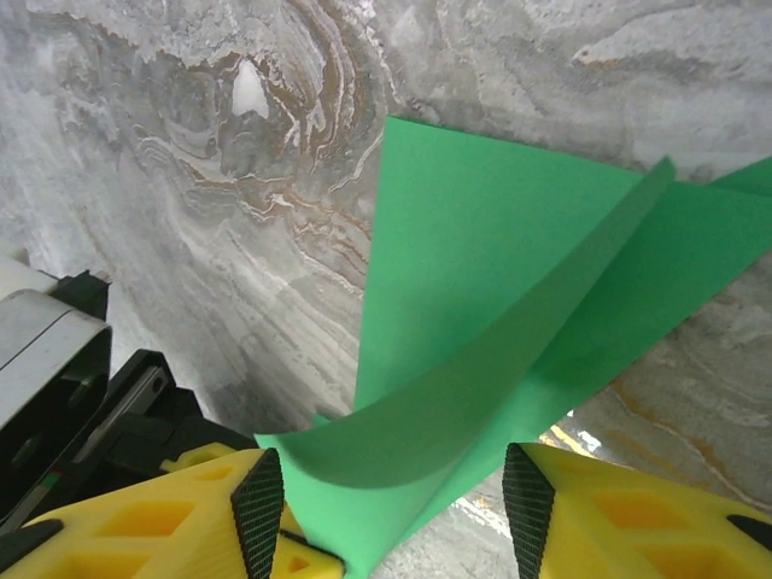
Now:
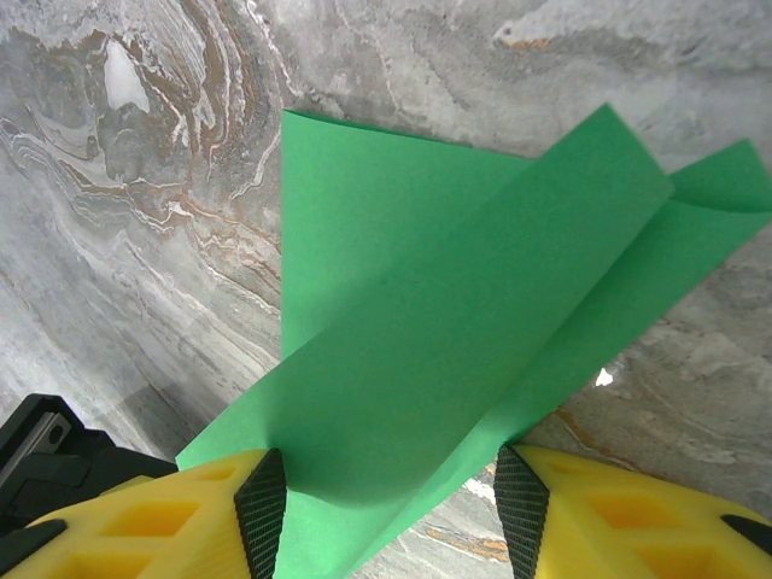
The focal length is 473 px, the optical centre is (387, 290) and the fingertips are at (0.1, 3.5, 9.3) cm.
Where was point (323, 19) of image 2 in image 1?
[430, 43]
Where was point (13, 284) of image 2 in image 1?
[116, 268]
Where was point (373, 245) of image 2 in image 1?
[450, 230]
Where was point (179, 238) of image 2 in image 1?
[277, 226]
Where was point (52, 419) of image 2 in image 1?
[155, 371]
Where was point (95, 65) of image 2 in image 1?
[227, 80]
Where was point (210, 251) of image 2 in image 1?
[304, 237]
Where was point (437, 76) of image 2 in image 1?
[522, 89]
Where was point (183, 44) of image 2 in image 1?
[307, 62]
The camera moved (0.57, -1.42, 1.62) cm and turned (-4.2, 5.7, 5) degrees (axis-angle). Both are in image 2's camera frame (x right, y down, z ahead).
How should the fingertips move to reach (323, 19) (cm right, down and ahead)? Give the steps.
Match in image 1: (430, 43)
Lens distortion: small
Without the rotation = (430, 43) rotated by (4.2, -5.7, -5) degrees = (360, -3)
Parallax in x = 360 - 323 = 37 px
Pixels from centre = 360 - 387 = -27 px
Depth = (focal length * move right - pixels from centre * move ahead) / parallax = (473 * 0.57 - (-27) * 1.62) / 37 = (269.61 - (-43.74)) / 37 = 313.35 / 37 = 8.5 cm
Right of the camera = (x - centre x) * depth / focal length = (323 - 387) * 8.5 / 473 = -1.2 cm
Down from the camera = (y - centre y) * depth / focal length = (19 - 290) * 8.5 / 473 = -4.9 cm
Offset = (right, down, depth) - fingertips = (-1.2, -4.9, 8.5) - (0.1, 3.5, 9.3) = (-1.3, -8.4, -0.8) cm
Between the fingers? no
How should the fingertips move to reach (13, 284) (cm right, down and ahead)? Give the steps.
Match in image 1: (116, 268)
Lens distortion: small
Without the rotation = (116, 268) rotated by (4.2, -5.7, -5) degrees = (46, 258)
Parallax in x = 46 - 13 = 33 px
Pixels from centre = 46 - 387 = -341 px
Depth = (focal length * move right - pixels from centre * move ahead) / parallax = (473 * 0.57 - (-341) * 1.62) / 33 = (269.61 - (-552.42)) / 33 = 822.03 / 33 = 24.9 cm
Right of the camera: about -20.0 cm
Down from the camera: about -0.3 cm
Offset = (right, down, depth) - fingertips = (-20.0, -0.3, 24.9) - (0.1, 3.5, 9.3) = (-20.1, -3.8, 15.6) cm
Between the fingers? no
